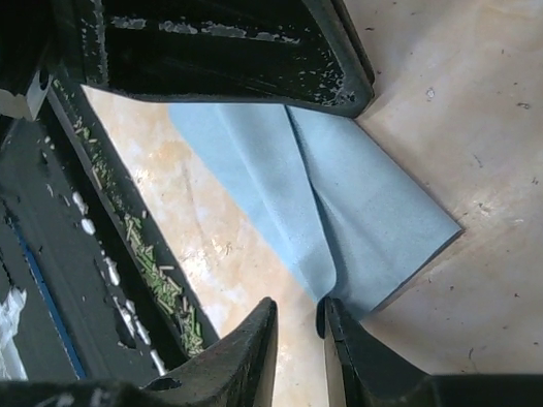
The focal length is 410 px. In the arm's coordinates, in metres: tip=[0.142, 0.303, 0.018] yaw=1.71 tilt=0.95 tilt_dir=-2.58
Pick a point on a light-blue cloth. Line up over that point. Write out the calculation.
Light-blue cloth: pixel (346, 219)
Going straight down, the gripper lands at: (314, 302)
Offset right in the picture ~ 0.014 m
Offset up in the picture ~ 0.032 m
Picture right, in the arm's axes = (cos(yaw), sin(yaw)) = (cos(1.71), sin(1.71)) = (-0.139, 0.990)
Picture up, in the arm's axes = (-sin(yaw), cos(yaw)) = (-0.990, -0.139)
Move = offset right * picture right + offset up * picture up = 0.014 * (-0.139, 0.990) + 0.032 * (-0.990, -0.139) = (-0.034, 0.009) m
New position = tip + move = (0.142, 0.303) + (-0.034, 0.009) = (0.108, 0.312) m
Distance to move = sqrt((-0.034)**2 + 0.009**2) = 0.035 m
Lined up before the move (within 0.02 m)? 0.035 >= 0.02, so no
